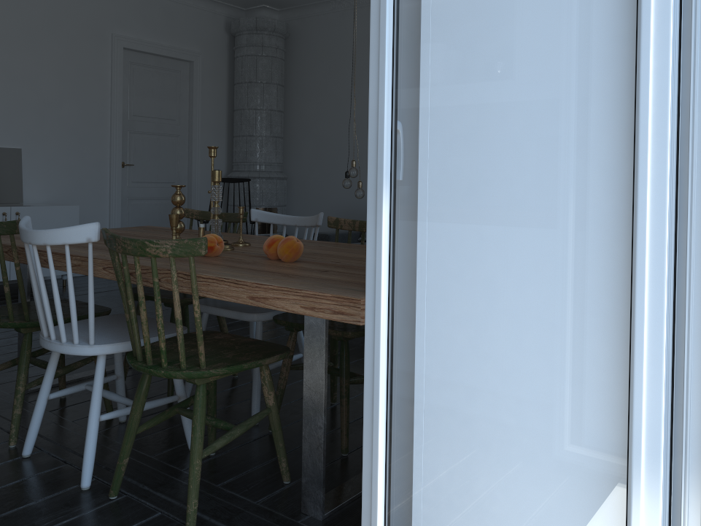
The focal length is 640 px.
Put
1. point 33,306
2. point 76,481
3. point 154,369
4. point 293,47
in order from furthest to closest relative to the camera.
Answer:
point 293,47
point 33,306
point 76,481
point 154,369

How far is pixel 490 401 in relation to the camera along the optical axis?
16.1 meters

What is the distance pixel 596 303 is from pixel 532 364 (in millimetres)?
2245

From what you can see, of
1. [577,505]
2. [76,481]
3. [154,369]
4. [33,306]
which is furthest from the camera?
[577,505]

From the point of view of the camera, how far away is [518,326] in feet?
54.0

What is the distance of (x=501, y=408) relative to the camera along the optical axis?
1611 centimetres

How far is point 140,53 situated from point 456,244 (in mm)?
11135

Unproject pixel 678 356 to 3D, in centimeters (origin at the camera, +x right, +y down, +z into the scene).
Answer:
(52, 14, 103)

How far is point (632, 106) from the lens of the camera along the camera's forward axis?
631 inches

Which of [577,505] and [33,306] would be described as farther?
[577,505]

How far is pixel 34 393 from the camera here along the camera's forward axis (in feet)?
9.84

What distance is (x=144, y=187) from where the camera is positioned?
23.0 feet

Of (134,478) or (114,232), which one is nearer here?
(134,478)

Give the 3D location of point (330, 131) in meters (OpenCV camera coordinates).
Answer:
(-0.23, -1.55, 7.47)

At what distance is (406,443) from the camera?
51.1 feet

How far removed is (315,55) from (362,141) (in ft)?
4.19

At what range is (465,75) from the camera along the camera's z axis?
16189 mm

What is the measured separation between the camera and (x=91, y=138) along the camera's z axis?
6.39 m

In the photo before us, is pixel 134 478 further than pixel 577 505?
No

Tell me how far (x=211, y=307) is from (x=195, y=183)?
4.96 meters

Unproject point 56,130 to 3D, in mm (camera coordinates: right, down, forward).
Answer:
(-2830, -1275, 6091)

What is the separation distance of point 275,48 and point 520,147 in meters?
10.6

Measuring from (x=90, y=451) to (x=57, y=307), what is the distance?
0.47 meters
